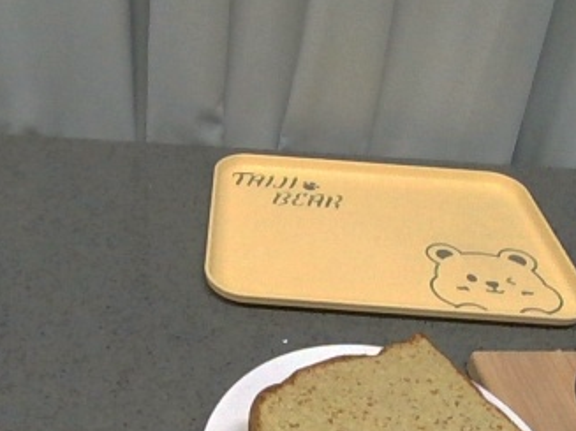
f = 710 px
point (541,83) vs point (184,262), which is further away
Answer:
Point (541,83)
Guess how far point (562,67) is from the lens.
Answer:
76.0 cm
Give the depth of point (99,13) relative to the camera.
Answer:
67.0 cm
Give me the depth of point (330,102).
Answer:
73.6 cm
